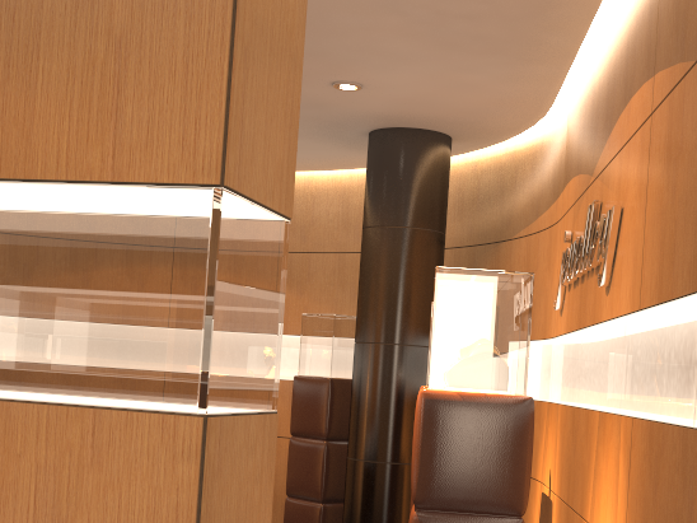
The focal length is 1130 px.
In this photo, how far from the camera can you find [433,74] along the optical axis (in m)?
6.66

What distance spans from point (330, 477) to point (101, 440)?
6.83 m

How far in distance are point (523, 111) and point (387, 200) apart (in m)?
1.22

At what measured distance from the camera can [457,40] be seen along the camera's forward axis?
5.97 m

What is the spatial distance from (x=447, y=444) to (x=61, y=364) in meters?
2.66

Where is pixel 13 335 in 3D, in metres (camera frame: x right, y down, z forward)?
(-0.61, 0.14, 2.07)

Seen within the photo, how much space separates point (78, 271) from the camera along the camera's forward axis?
81.0 inches

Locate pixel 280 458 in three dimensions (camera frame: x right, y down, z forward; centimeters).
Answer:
(-61, 177, 1002)

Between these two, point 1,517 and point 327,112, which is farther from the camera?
point 327,112

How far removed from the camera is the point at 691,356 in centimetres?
337

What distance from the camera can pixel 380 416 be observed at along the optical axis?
25.9ft

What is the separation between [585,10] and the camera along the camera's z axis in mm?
5376

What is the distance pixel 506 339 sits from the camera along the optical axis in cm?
456

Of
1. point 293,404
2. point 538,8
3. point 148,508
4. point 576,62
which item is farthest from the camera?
point 293,404

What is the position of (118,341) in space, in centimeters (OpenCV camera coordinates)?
(-41, 14, 202)

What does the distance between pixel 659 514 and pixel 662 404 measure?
37 cm

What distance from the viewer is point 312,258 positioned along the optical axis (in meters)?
10.1

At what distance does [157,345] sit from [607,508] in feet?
10.1

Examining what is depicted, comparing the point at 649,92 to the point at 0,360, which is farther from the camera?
the point at 649,92

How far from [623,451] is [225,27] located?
2861 millimetres

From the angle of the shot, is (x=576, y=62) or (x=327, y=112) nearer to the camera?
(x=576, y=62)

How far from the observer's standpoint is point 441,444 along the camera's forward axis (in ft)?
14.7

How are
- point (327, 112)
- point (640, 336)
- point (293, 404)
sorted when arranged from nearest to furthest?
point (640, 336) < point (327, 112) < point (293, 404)
